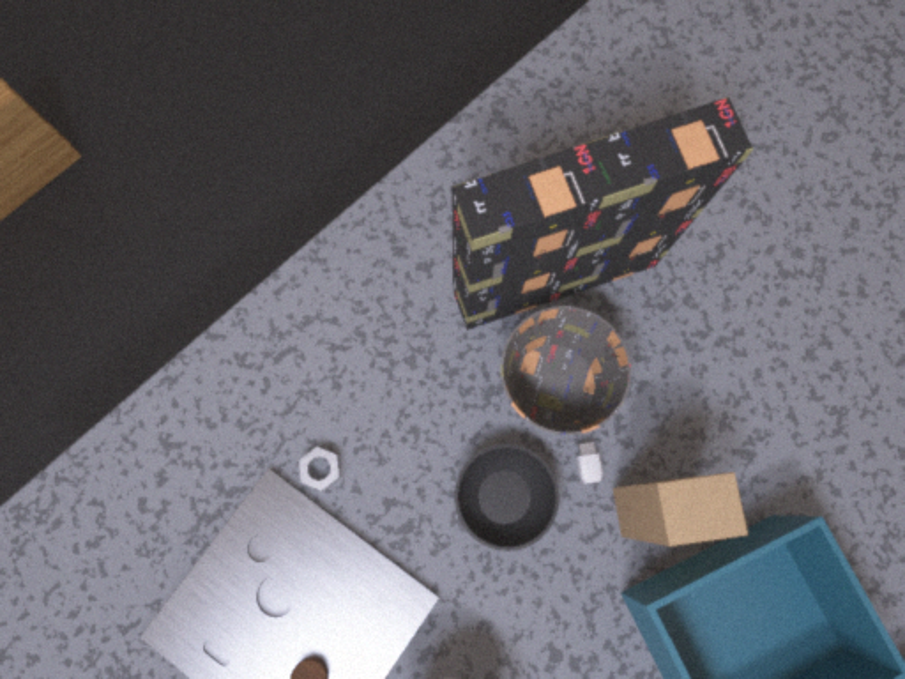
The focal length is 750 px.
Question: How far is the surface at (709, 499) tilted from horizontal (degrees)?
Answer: 0 deg.

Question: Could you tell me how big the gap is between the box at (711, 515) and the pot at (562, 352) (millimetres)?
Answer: 51 mm.

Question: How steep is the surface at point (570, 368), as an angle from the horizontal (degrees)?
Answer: 0 deg.

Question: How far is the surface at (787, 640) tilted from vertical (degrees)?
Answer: 90 deg.

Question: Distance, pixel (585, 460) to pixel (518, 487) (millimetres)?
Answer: 62 mm.

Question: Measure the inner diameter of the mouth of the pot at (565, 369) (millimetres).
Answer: 99 mm.

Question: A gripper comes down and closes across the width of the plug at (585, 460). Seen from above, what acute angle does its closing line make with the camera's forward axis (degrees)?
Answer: 82 deg.

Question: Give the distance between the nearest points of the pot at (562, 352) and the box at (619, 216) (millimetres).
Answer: 20 mm.

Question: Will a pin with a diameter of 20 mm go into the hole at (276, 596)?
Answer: Yes.

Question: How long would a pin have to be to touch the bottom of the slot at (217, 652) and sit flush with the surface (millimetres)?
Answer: 5 mm.

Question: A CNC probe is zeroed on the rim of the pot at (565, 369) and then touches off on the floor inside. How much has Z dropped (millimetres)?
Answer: 76 mm.

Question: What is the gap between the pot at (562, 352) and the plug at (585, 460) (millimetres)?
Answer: 16 mm.

